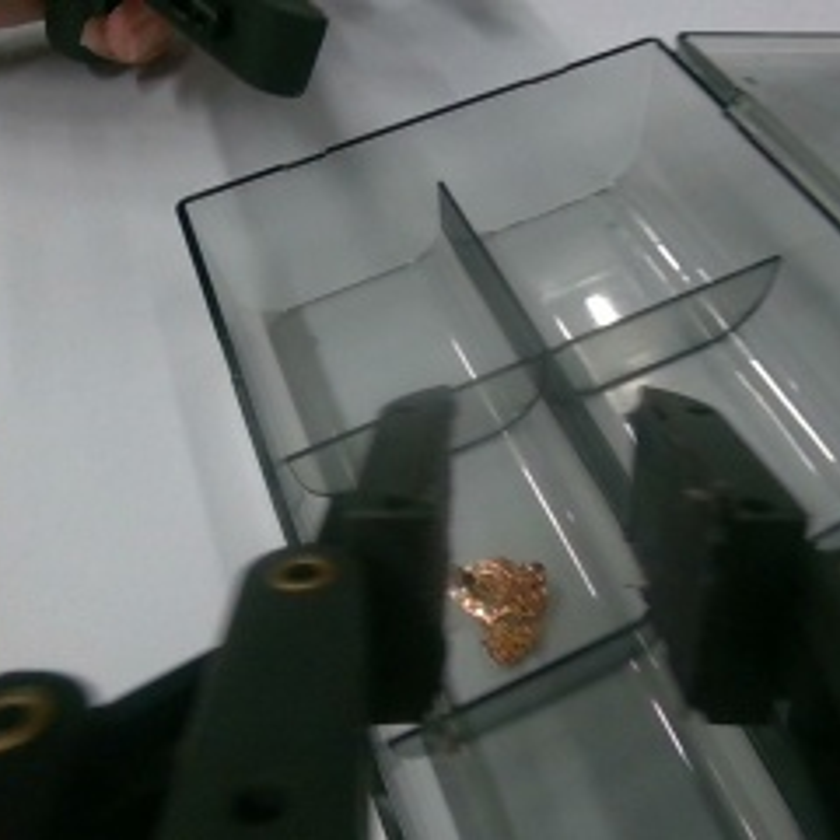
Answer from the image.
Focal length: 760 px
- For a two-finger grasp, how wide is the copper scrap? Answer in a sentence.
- The real-world width of the copper scrap is close to 1.7 centimetres.
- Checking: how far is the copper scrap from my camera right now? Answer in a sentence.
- The camera sees the copper scrap at a depth of 15.6 centimetres.
